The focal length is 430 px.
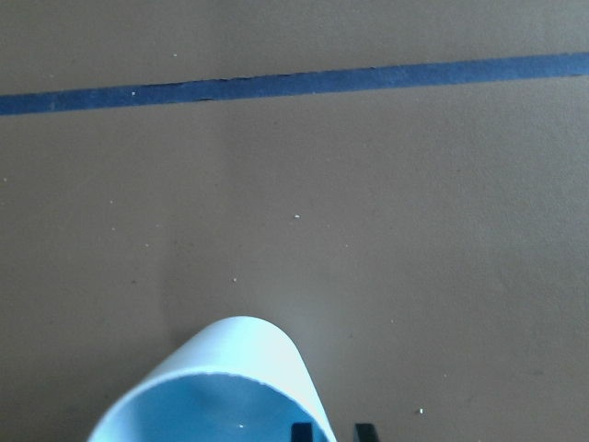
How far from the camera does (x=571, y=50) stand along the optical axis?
190 millimetres

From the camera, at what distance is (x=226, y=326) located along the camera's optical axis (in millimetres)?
187

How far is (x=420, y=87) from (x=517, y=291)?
10.3 cm

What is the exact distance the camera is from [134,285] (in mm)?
209

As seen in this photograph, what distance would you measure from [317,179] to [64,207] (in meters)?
0.125

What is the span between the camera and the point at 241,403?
0.649 feet

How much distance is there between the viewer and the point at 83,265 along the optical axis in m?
0.210

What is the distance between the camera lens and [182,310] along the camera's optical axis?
0.207m

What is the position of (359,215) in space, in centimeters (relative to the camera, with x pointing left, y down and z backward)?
(-3.0, -0.2, -19.9)

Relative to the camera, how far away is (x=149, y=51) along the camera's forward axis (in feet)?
0.671

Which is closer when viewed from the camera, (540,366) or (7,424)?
(540,366)

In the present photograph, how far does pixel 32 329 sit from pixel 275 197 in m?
0.140

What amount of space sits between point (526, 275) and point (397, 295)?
5.9 centimetres

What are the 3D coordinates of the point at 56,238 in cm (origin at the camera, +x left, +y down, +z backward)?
(11.9, 0.9, -21.1)

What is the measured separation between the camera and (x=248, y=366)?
144 millimetres

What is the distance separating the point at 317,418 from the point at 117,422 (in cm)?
7.5

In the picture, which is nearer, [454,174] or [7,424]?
[454,174]

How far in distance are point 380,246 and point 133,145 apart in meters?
0.128

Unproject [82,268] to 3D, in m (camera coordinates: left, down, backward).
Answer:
(0.106, 0.024, -0.210)

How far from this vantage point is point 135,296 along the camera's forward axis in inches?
8.22
